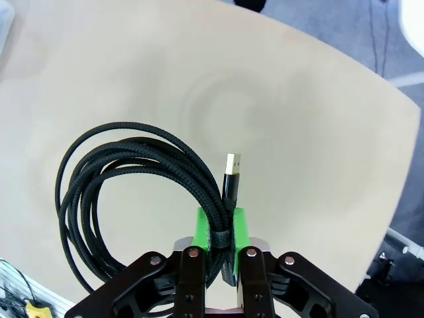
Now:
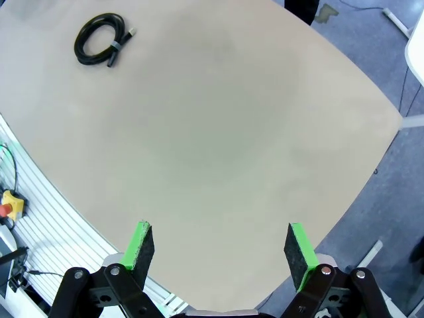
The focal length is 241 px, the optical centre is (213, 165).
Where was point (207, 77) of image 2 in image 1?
[205, 146]
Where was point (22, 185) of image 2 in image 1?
[38, 291]
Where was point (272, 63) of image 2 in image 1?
[279, 99]
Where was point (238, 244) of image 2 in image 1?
hidden
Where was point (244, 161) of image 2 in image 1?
[281, 227]
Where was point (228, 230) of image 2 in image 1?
hidden
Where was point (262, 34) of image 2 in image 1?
[254, 62]
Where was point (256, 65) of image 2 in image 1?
[260, 109]
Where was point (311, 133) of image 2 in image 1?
[341, 168]
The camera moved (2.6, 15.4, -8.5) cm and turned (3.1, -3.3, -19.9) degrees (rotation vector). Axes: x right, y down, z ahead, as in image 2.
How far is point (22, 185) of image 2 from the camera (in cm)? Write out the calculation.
In image 1: (38, 291)
Lens distortion: too large to triangulate
Estimated depth ≈ 63.0 cm
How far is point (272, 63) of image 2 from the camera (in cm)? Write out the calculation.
In image 1: (279, 99)
Lens distortion: too large to triangulate
Estimated depth ≈ 41.2 cm
